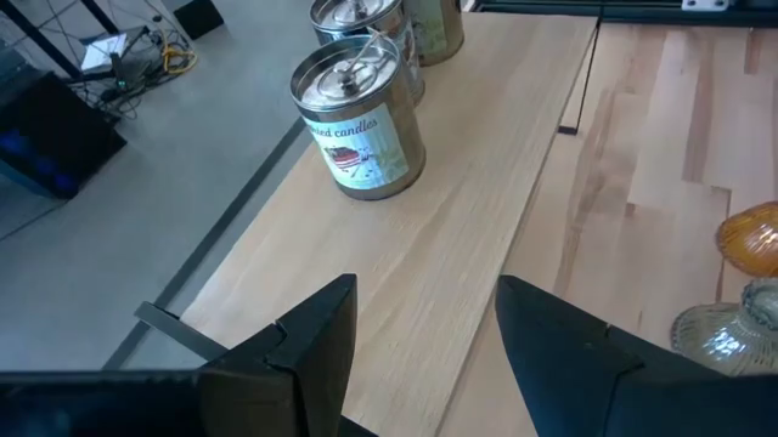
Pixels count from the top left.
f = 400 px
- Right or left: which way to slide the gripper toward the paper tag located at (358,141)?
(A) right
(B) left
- B
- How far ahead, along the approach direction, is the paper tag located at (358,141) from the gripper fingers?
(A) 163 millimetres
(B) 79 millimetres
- A
